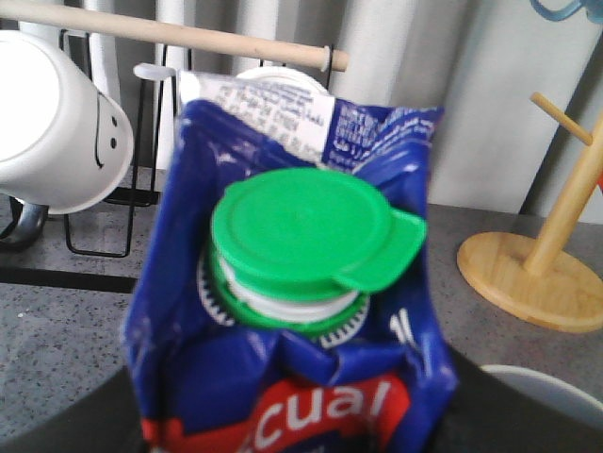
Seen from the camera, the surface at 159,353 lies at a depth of 62 mm.
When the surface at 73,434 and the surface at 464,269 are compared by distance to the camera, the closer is the surface at 73,434.
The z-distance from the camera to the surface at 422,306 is 70 mm.
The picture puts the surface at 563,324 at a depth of 371 mm.
